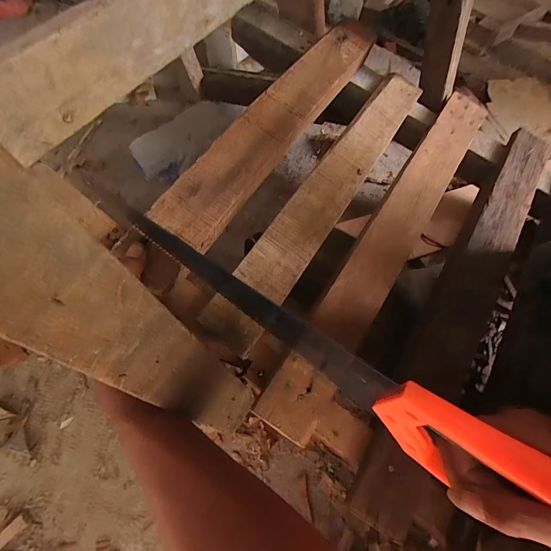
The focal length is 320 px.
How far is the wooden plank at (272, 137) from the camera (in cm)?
37.5
